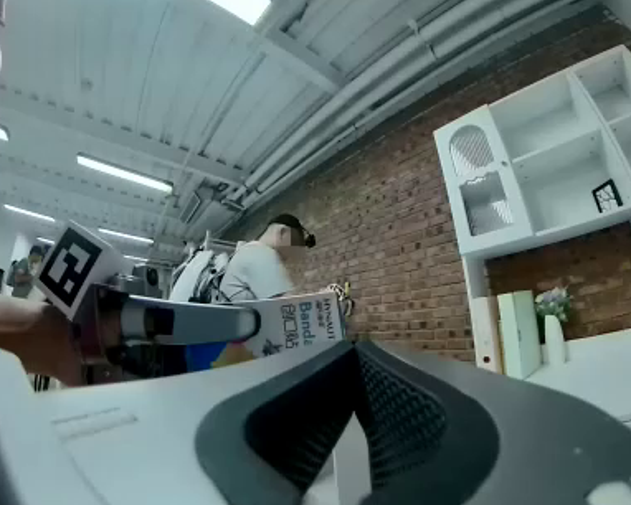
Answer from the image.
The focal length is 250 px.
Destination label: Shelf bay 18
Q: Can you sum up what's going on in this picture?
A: A tilted wide-angle view past dark gripper jaws shows a white surface, a printed box, a person in a cap and white shirt, a brick wall and white shelving.
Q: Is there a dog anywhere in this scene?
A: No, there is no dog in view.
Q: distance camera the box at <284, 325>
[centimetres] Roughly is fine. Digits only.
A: 19
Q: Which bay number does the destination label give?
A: Bay 18
